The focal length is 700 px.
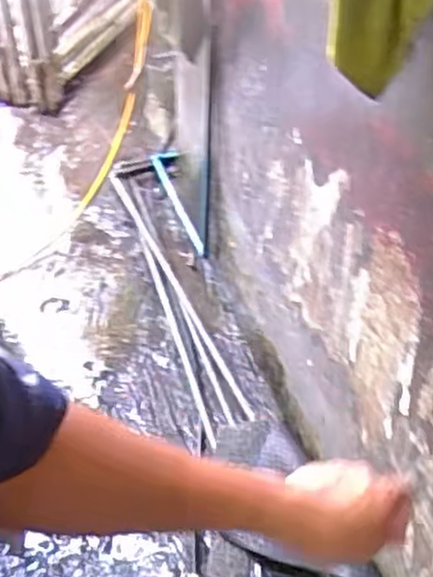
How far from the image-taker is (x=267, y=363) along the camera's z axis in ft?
5.675

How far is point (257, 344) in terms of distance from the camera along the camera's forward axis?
1.803 meters

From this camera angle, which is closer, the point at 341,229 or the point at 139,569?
the point at 341,229

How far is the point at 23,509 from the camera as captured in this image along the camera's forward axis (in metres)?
0.453

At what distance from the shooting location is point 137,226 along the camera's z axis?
2235 millimetres

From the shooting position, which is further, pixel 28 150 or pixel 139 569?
pixel 28 150

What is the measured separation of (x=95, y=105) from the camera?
2731mm

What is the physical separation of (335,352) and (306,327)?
0.170 metres

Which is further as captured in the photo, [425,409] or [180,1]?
[180,1]

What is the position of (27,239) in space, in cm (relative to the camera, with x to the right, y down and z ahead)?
(-60.7, -16.0, 224.4)

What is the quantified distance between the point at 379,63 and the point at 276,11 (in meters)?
0.476

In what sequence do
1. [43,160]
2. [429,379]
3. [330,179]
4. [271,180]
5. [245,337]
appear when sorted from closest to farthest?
[429,379] < [330,179] < [271,180] < [245,337] < [43,160]

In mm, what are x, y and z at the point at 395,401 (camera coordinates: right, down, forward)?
(269, 168, 1071)

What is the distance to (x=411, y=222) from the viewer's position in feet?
3.012

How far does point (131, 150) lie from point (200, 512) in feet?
7.332

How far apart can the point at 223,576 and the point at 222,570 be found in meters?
0.010

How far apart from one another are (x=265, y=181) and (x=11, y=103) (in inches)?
65.04

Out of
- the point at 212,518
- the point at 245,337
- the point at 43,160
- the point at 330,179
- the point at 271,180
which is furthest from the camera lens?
the point at 43,160

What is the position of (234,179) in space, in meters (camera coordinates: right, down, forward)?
(0.044, -0.263, 1.671)

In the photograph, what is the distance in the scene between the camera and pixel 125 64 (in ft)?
9.201

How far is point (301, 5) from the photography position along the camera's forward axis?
3.708 feet

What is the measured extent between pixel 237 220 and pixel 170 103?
114.3cm

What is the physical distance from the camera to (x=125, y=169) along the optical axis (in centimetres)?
241.5
